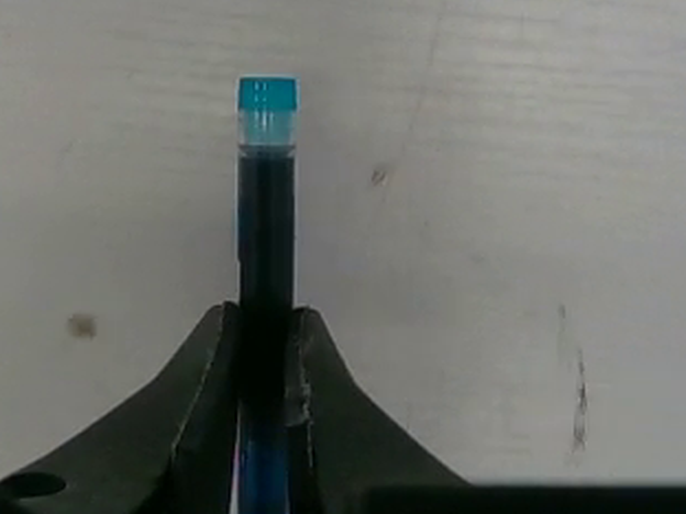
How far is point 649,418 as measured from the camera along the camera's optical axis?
197 mm

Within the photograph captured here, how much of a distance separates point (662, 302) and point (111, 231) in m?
0.12

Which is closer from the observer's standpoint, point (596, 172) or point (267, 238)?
point (267, 238)

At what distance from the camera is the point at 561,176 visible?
18.6 cm

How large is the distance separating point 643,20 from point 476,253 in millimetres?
59

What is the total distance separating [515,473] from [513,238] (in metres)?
0.06

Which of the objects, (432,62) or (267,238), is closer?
(267,238)

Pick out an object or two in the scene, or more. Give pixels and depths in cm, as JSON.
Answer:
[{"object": "teal-blue pen", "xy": [267, 209], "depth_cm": 14.1}]

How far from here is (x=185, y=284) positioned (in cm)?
19.0

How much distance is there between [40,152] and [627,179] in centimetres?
12.6

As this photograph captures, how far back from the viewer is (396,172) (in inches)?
7.29

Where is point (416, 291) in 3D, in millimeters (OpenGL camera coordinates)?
(16, -7, -191)

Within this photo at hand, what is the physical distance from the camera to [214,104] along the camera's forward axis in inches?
7.16

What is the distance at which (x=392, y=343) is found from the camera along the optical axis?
19.3 cm

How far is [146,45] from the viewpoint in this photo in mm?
179

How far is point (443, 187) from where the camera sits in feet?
0.61

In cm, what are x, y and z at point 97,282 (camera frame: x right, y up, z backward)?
(-5.5, -0.6, -19.0)
